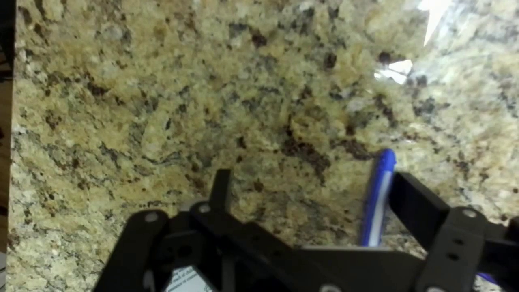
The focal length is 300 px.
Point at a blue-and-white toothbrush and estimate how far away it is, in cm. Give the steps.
Location: (379, 198)
Edge pixels: (367, 195), (386, 200)
Span in pixels = √((386 − 367)² + (200 − 195)²) = 20 px
Real span ≈ 1.0 cm
Distance = focal length × real span ÷ span in pixels = 300 × 1.0 ÷ 20 = 15.0 cm
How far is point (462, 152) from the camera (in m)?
0.150
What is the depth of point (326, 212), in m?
0.176
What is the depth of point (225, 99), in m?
0.164
